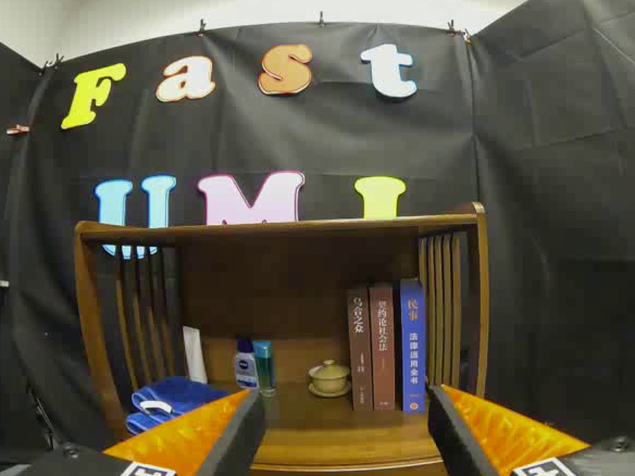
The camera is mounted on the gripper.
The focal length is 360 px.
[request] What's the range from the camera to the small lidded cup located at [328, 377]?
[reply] Somewhere near 64.0 centimetres.
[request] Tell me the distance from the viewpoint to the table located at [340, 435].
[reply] The depth is 48.8 centimetres.
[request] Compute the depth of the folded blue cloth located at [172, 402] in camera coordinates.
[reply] It's roughly 48.8 centimetres from the lens.
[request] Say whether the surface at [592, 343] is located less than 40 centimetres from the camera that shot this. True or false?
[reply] false
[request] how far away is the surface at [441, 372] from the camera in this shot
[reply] Approximately 54.8 centimetres.
